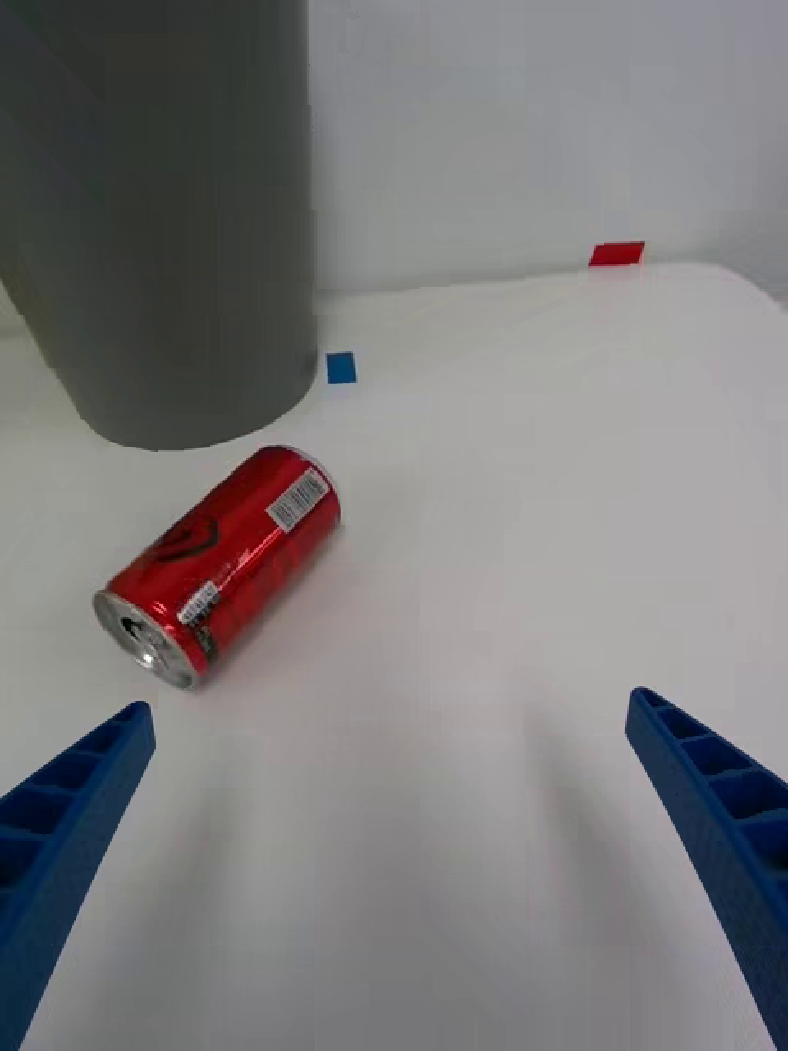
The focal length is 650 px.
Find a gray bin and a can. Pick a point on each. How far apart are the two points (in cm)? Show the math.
Gray bin: pixel (166, 232), depth ≈ 27.8 cm
Can: pixel (222, 564), depth ≈ 24.8 cm
Difference across the image ≈ 14.6 cm
Depth difference = 27.8 - 24.8 = 3.0 cm
Straight-line distance = sqrt(difference across the image^2 + depth difference^2) = sqrt(14.6^2 + 3.0^2) = 14.9 cm
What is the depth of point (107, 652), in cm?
27.6
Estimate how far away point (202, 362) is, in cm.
33.2
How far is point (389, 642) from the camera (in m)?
0.28
